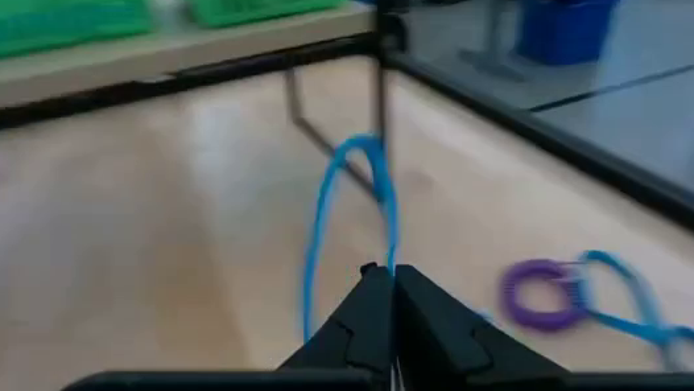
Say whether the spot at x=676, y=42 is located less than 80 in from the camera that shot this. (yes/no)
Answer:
No.
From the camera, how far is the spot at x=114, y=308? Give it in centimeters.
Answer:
28 cm, roughly.
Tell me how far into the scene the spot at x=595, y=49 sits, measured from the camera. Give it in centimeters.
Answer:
It's about 283 cm away.
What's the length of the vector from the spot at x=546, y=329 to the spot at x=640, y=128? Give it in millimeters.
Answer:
Estimated: 2321 mm.
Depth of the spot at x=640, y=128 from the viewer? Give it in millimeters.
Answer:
Close to 2087 mm.
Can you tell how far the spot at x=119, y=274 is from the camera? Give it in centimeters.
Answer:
Close to 30 cm.
